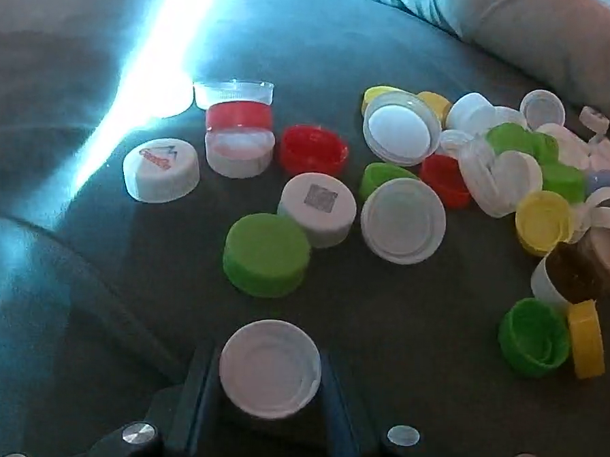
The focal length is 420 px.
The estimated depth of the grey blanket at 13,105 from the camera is 20.9cm.
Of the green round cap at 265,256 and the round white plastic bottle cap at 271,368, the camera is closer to the round white plastic bottle cap.
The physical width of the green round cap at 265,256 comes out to 2.8cm.
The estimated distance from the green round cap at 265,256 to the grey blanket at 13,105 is 19.1cm.
